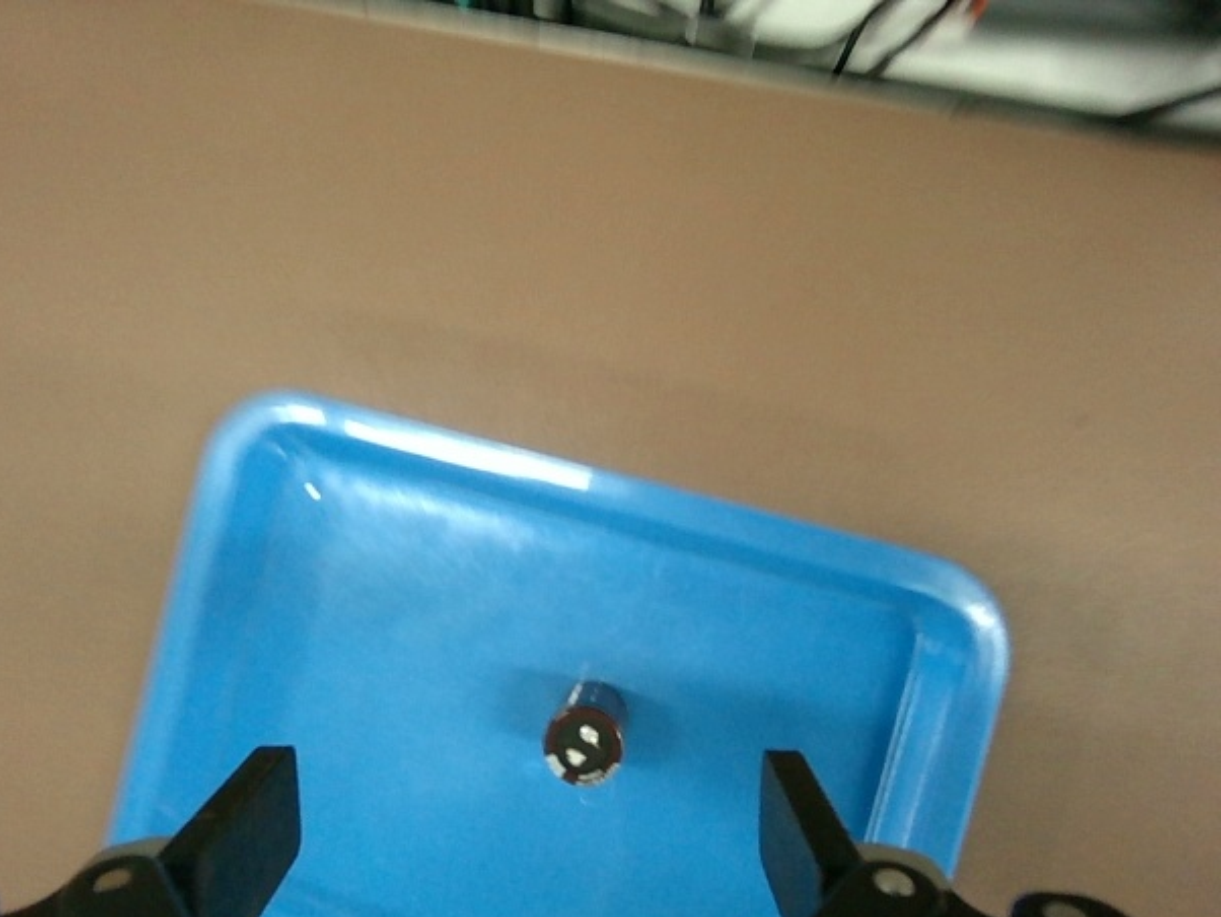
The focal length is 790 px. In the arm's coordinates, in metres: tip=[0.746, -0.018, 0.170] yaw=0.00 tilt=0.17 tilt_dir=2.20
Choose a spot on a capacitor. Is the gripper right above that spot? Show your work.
Capacitor: pixel (585, 733)
Where the gripper would land: (597, 663)
Offset right in the picture ≈ 0.000 m
Offset up in the picture ≈ -0.017 m
Picture right, in the arm's axes = (cos(yaw), sin(yaw)) = (cos(0.00), sin(0.00)) = (1.000, 0.000)
Picture up, in the arm's axes = (-sin(yaw), cos(yaw)) = (0.000, 1.000)
Move = offset right * picture right + offset up * picture up = 0.000 * (1.000, 0.000) + (-0.017) * (0.000, 1.000) = (0.000, -0.017) m
New position = tip + move = (0.746, -0.018) + (0.000, -0.017) = (0.746, -0.035) m
Distance to move = sqrt(0.000^2 + (-0.017)^2) = 0.017 m
Lined up (within 0.02 m)? 0.017 < 0.02, so yes
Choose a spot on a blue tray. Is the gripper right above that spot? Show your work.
Blue tray: pixel (228, 589)
Where the gripper would land: (597, 663)
Offset right in the picture ≈ -0.159 m
Offset up in the picture ≈ 0.034 m
Picture right, in the arm's axes = (cos(yaw), sin(yaw)) = (cos(0.00), sin(0.00)) = (1.000, 0.000)
Picture up, in the arm's axes = (-sin(yaw), cos(yaw)) = (0.000, 1.000)
Move = offset right * picture right + offset up * picture up = -0.159 * (1.000, 0.000) + 0.034 * (0.000, 1.000) = (-0.159, 0.034) m
New position = tip + move = (0.746, -0.018) + (-0.159, 0.034) = (0.587, 0.016) m
Distance to move = sqrt((-0.159)^2 + 0.034^2) = 0.163 m
Lined up (within 0.02 m)? 0.163 >= 0.02, so no
